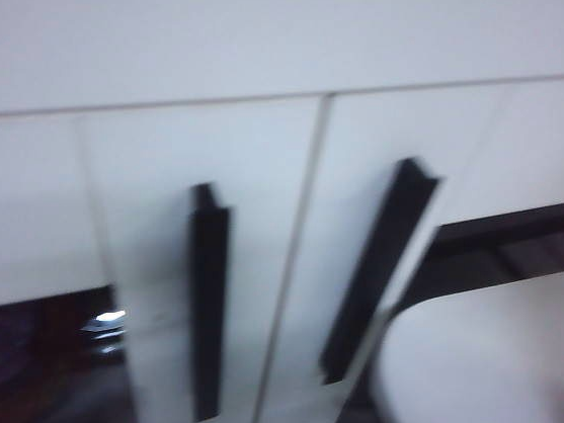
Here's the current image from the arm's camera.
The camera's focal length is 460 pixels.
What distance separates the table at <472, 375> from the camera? 19.9 cm.
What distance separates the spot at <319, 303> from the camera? 20.4 cm.
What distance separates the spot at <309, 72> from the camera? 12.3 cm.
